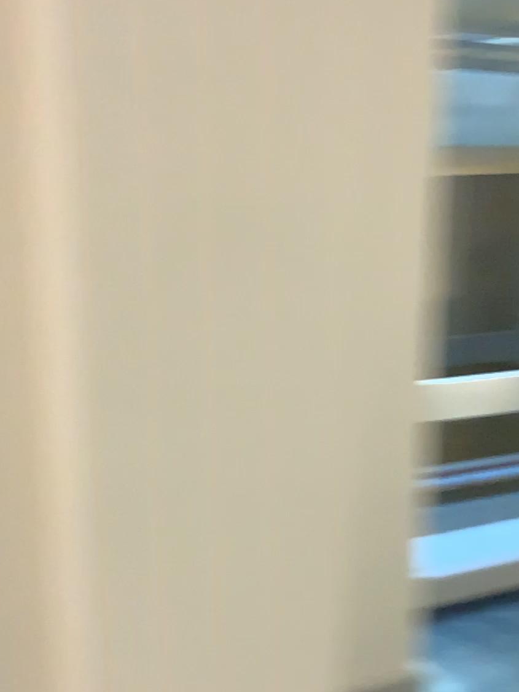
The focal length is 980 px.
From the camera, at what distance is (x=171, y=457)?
7.15 ft

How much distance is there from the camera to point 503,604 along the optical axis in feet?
12.1

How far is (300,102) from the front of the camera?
2.23 m

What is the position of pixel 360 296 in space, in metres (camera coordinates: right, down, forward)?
(0.27, -0.13, 2.67)

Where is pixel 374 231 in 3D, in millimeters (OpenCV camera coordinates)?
(309, -306, 2694)

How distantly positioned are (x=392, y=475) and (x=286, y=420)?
67 centimetres

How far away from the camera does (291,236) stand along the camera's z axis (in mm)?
2253

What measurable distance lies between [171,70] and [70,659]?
1285 mm

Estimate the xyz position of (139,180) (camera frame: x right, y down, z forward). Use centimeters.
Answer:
(-25, -34, 206)

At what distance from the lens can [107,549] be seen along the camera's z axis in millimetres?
2118

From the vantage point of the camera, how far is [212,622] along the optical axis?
2.28 meters

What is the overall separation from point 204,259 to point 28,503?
0.71 meters

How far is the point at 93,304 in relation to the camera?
2.03m

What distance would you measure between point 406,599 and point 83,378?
1.51 metres

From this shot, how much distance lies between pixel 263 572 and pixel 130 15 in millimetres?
1267

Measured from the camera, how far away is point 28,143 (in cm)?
217

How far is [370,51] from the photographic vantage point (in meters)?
2.61

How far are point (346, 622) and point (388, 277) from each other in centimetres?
98
